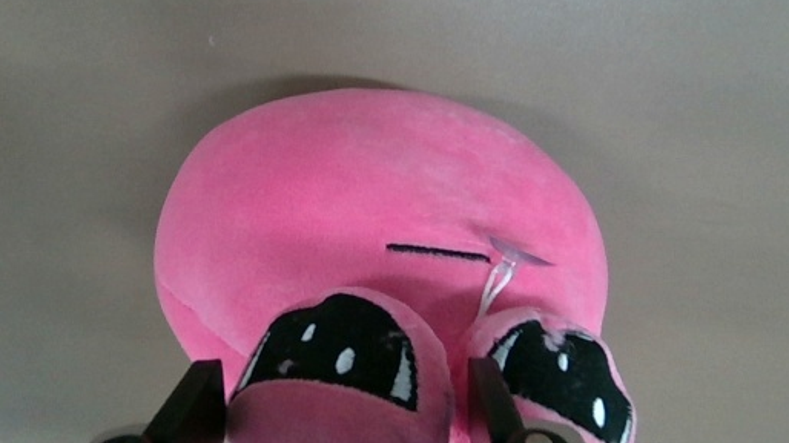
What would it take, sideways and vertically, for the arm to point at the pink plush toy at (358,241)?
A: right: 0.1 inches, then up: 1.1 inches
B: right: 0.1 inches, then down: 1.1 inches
A

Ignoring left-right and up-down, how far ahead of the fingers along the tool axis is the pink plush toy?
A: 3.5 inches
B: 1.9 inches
B

